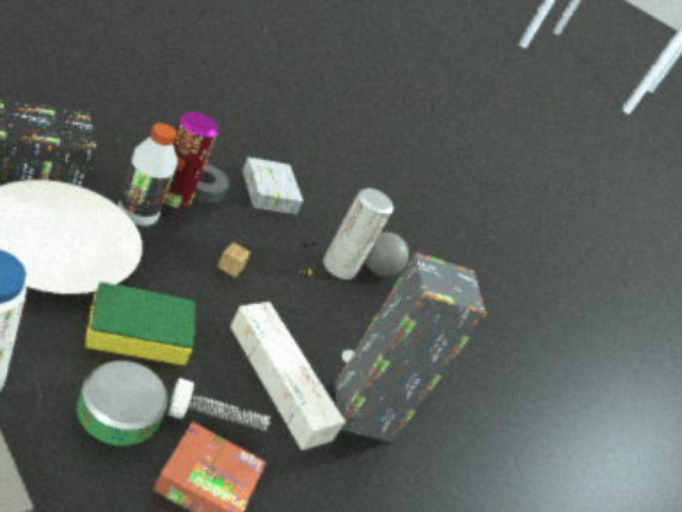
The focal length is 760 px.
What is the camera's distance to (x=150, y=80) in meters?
1.300

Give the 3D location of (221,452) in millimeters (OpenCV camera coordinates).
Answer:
(-121, 195, 759)

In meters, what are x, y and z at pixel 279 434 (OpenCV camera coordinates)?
(-0.069, 0.197, 0.844)

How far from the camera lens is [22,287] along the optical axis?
656 mm

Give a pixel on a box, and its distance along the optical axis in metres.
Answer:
(210, 477), 0.733 metres

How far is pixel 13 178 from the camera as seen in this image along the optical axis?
959 millimetres

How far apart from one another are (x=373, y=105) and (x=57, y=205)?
2.670 feet

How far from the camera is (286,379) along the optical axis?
0.857 m

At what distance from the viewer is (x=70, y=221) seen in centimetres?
95.2

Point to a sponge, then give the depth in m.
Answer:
(141, 324), 0.832 m

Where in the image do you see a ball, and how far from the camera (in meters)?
(388, 255), 1.101 meters

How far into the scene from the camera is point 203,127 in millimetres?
997

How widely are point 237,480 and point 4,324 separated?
0.264 meters

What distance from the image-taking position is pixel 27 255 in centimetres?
88.0

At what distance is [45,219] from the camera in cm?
93.6
